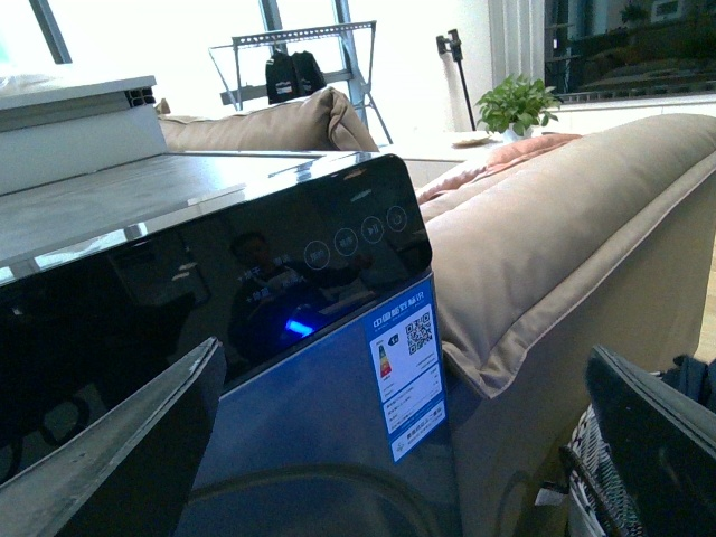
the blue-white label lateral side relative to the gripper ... Right.
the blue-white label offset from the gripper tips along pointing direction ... 7.0 in.
